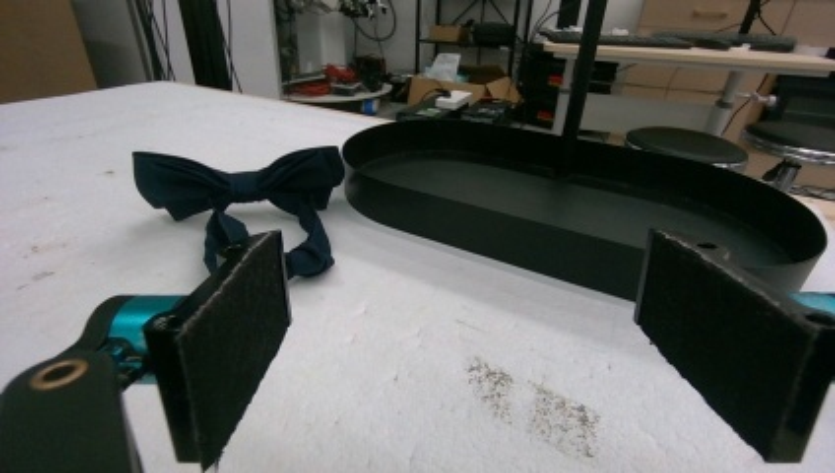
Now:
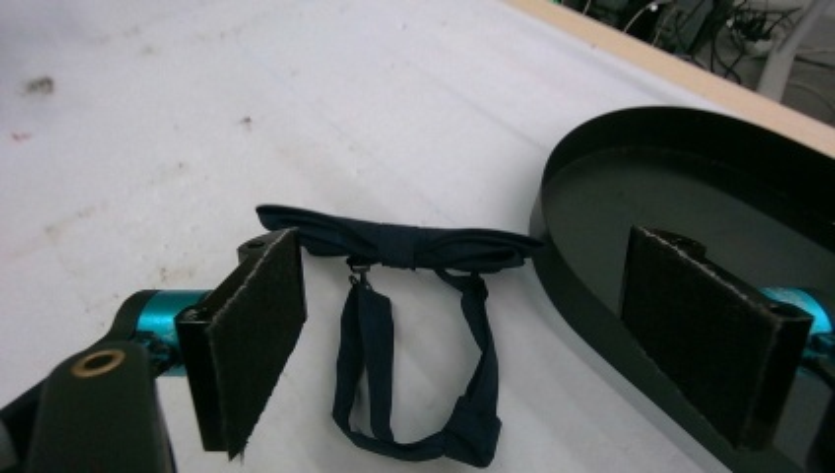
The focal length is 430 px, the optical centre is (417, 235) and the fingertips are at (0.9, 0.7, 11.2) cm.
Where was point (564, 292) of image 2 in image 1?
[373, 203]
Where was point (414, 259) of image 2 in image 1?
[258, 188]
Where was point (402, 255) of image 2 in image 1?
[249, 187]
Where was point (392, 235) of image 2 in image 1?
[240, 178]
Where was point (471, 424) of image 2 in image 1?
[309, 245]
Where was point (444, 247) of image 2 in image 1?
[277, 170]
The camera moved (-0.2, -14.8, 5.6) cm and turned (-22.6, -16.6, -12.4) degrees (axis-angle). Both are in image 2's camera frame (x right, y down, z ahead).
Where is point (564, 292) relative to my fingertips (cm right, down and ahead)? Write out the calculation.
In image 1: (373, 203)
Lens distortion: small
Without the rotation = (373, 203) rotated by (22.6, 16.6, 12.4) degrees = (531, 20)
Shift in y = 20 - 292 = -272 px
Pixels from centre = 20 - 235 = -215 px
Depth = (focal length * move down - pixels from centre * move ahead) / shift = (430 * (-14.8) - (-215) * 5.6) / (-272) = (-6364 - (-1204)) / (-272) = -5160 / (-272) = 19.0 cm
Right of the camera = (x - centre x) * depth / focal length = (564 - 417) * 19.0 / 430 = 6.5 cm
Down from the camera = (y - centre y) * depth / focal length = (292 - 235) * 19.0 / 430 = 2.5 cm
Offset = (right, down, depth) - fingertips = (6.5, 2.5, 19.0) - (0.9, 0.7, 11.2) = (5.6, 1.8, 7.8) cm
Between the fingers? no
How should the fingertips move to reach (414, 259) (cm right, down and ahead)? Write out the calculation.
In image 1: (258, 188)
Lens distortion: small
Without the rotation = (258, 188) rotated by (22.6, 16.6, 12.4) degrees = (411, -16)
Shift in y = -16 - 259 = -275 px
Pixels from centre = -16 - 235 = -251 px
Depth = (focal length * move down - pixels from centre * move ahead) / shift = (430 * (-14.8) - (-251) * 5.6) / (-275) = (-6364 - (-1405.6)) / (-275) = -4958.4 / (-275) = 18.0 cm
Right of the camera = (x - centre x) * depth / focal length = (414 - 417) * 18.0 / 430 = -0.1 cm
Down from the camera = (y - centre y) * depth / focal length = (259 - 235) * 18.0 / 430 = 1.0 cm
Offset = (right, down, depth) - fingertips = (-0.1, 1.0, 18.0) - (0.9, 0.7, 11.2) = (-1.0, 0.3, 6.8) cm
Between the fingers? no
